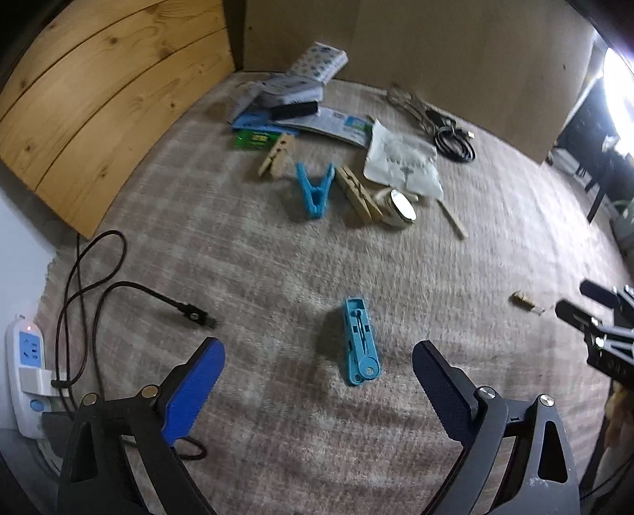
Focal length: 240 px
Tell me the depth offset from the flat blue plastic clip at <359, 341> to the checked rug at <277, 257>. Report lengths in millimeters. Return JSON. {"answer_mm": 38}
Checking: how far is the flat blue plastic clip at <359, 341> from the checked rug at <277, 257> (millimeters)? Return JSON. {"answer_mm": 81}
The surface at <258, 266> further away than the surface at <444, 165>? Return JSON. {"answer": false}
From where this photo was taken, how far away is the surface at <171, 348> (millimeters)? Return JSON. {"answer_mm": 140}
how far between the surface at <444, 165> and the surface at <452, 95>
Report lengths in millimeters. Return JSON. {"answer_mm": 162}
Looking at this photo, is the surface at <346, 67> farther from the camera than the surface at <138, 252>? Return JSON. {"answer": true}
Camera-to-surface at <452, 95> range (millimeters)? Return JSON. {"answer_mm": 253}
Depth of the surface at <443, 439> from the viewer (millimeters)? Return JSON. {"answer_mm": 125}
